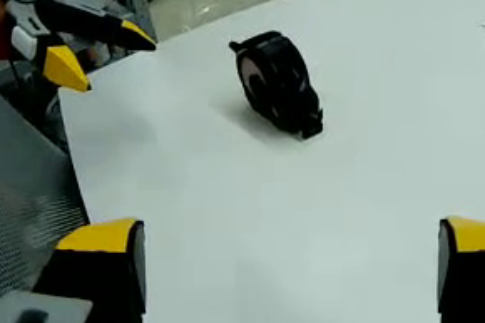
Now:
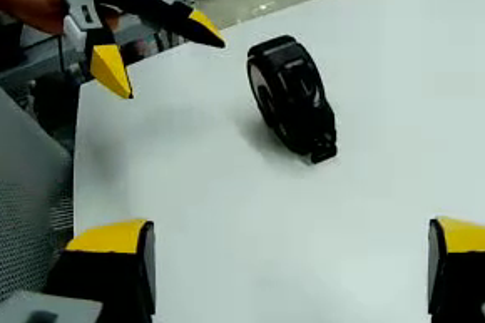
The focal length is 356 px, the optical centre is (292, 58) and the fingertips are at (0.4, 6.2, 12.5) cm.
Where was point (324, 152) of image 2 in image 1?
[313, 129]
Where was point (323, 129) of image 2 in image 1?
[309, 110]
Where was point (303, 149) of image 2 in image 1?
[294, 128]
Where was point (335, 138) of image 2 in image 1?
[321, 116]
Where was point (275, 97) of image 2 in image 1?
[268, 84]
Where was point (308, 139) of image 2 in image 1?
[298, 119]
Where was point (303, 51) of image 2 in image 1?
[290, 43]
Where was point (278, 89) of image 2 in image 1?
[271, 76]
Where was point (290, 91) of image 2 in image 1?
[281, 77]
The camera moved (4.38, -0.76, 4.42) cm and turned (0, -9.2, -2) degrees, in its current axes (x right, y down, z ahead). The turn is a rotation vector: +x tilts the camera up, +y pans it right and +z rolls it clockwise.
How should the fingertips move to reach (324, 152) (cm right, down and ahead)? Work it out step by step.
Match in image 1: (313, 129)
Lens distortion: small
With the camera's turn undone = (313, 129) rotated by (0, 9.2, 2) degrees = (369, 132)
Shift in x = 369 - 324 = 45 px
Pixels from centre = 369 - 292 = 77 px
Depth = (focal length × move right - pixels from centre × move ahead) / shift = (356 × 4.38 - 77 × 4.42) / 45 = (1559.28 - 340.34) / 45 = 1218.94 / 45 = 27.1 cm
Right of the camera ≈ 2.5 cm
Down from the camera ≈ 7.3 cm
Offset = (right, down, depth) - fingertips = (2.5, 7.3, 27.1) - (0.4, 6.2, 12.5) = (2.1, 1.1, 14.6) cm
Between the fingers? no
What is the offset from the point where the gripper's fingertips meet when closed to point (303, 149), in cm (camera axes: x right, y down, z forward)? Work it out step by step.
Match in image 1: (294, 128)
Lens distortion: small
With the camera's turn undone = (294, 128) rotated by (0, 9.2, 2) degrees = (349, 130)
Shift in x = 349 - 303 = 46 px
Pixels from centre = 349 - 292 = 57 px
Depth = (focal length × move right - pixels from centre × move ahead) / shift = (356 × 4.38 - 57 × 4.42) / 46 = (1559.28 - 251.94) / 46 = 1307.34 / 46 = 28.4 cm
Right of the camera ≈ 0.9 cm
Down from the camera ≈ 7.5 cm
Offset = (right, down, depth) - fingertips = (0.9, 7.5, 28.4) - (0.4, 6.2, 12.5) = (0.5, 1.3, 15.9) cm
Between the fingers? no
